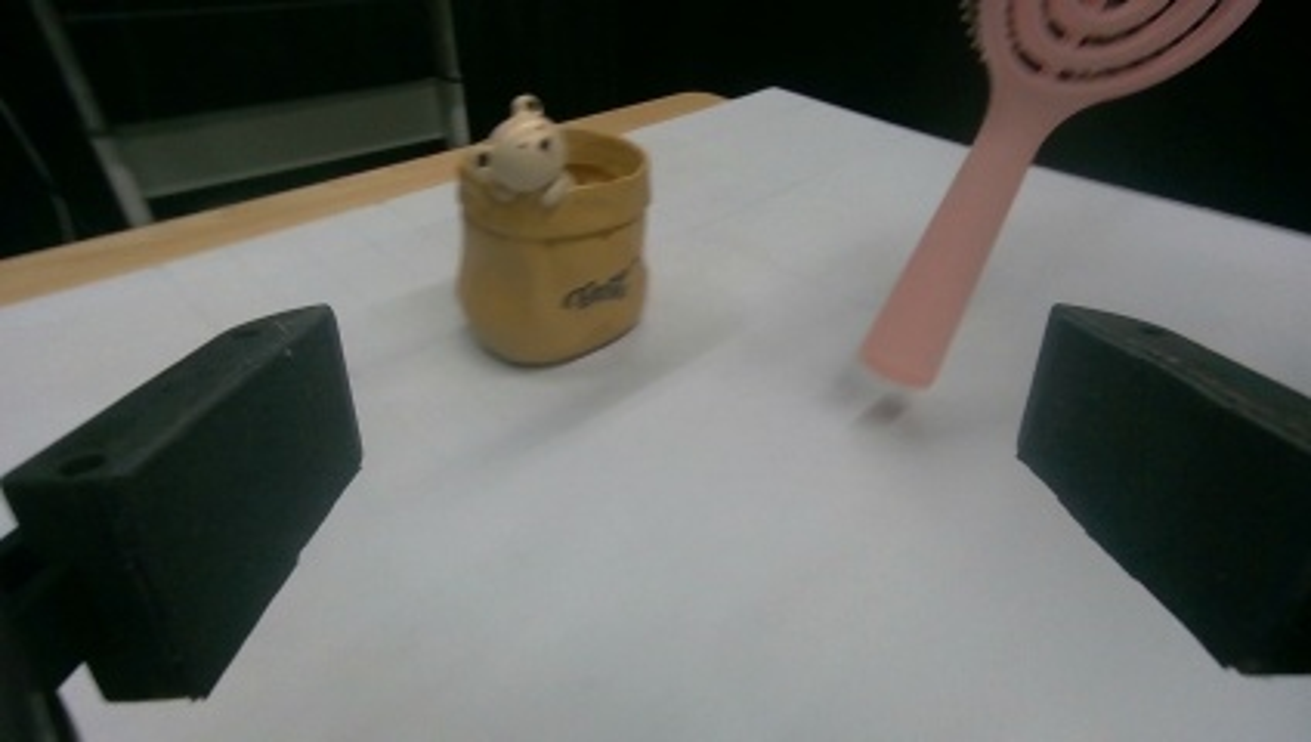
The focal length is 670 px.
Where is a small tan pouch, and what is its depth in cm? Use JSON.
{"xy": [555, 270], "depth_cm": 26.0}
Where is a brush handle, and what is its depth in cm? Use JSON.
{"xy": [950, 233], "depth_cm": 22.9}
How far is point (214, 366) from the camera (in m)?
0.069
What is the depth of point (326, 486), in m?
0.079
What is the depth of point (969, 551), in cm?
22.1
